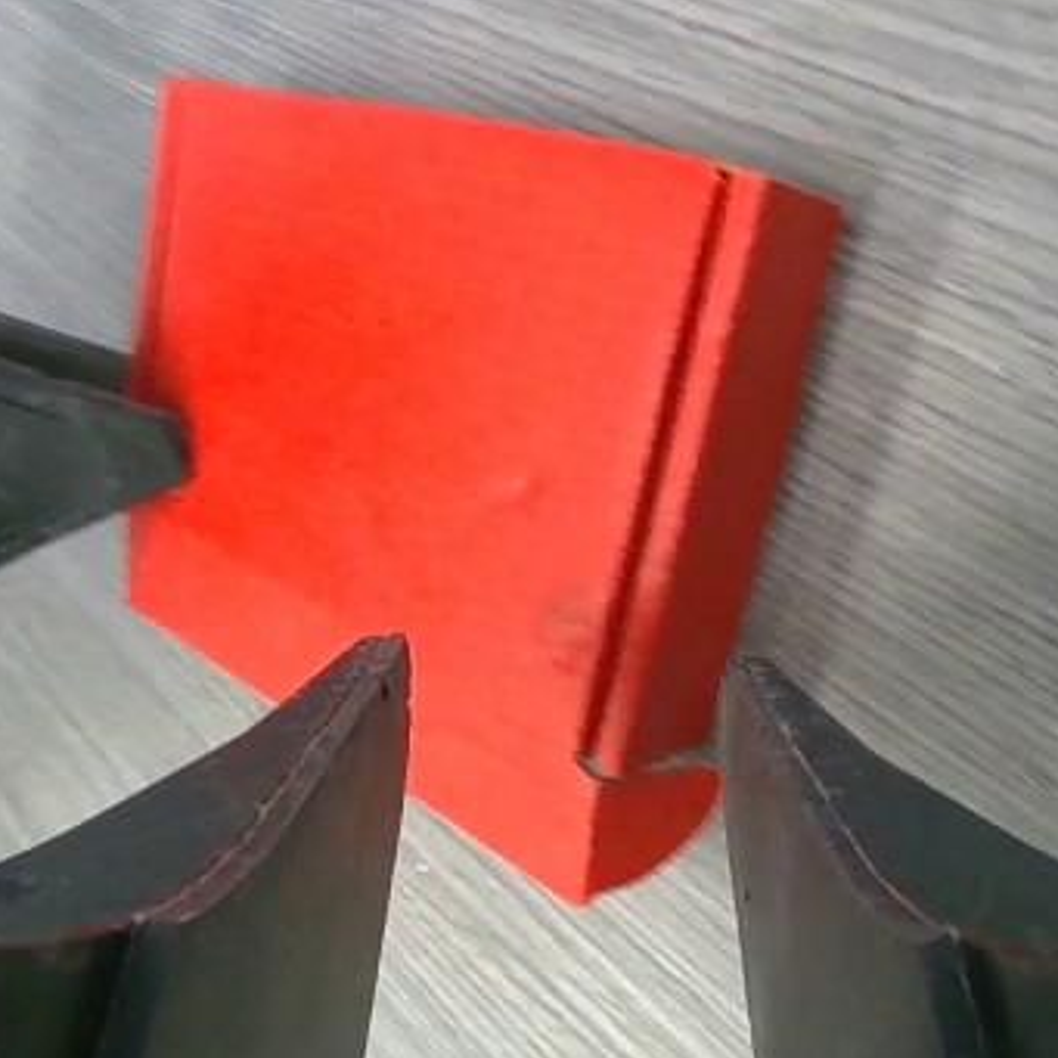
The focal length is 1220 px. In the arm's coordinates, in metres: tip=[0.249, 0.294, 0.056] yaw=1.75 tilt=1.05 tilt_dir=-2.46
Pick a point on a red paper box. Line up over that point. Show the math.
Red paper box: pixel (476, 358)
Going straight down, the gripper lands at: (635, 662)
Offset right in the picture ~ -0.026 m
Offset up in the picture ~ 0.041 m
Picture right, in the arm's axes = (cos(yaw), sin(yaw)) = (cos(1.75), sin(1.75)) = (-0.178, 0.984)
Picture up, in the arm's axes = (-sin(yaw), cos(yaw)) = (-0.984, -0.178)
Move = offset right * picture right + offset up * picture up = -0.026 * (-0.178, 0.984) + 0.041 * (-0.984, -0.178) = (-0.036, -0.033) m
New position = tip + move = (0.249, 0.294) + (-0.036, -0.033) = (0.213, 0.261) m
Length of the move = sqrt((-0.036)**2 + (-0.033)**2) = 0.049 m
Already lined up (within 0.02 m)? 0.049 >= 0.02, so no
